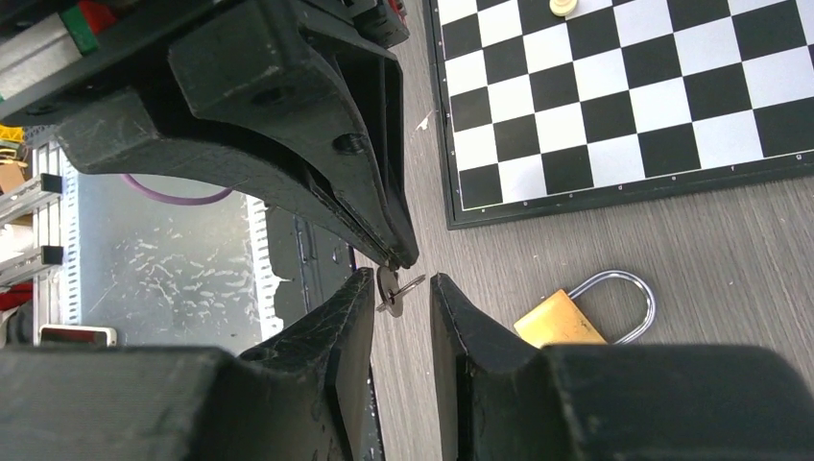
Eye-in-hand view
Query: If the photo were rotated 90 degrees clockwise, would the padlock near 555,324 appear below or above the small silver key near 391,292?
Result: Below
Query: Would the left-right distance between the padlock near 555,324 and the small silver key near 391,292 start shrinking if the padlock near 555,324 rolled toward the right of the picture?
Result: No
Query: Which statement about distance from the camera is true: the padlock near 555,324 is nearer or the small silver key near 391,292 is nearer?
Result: The small silver key is nearer
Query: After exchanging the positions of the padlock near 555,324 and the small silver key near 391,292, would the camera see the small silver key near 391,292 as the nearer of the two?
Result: No
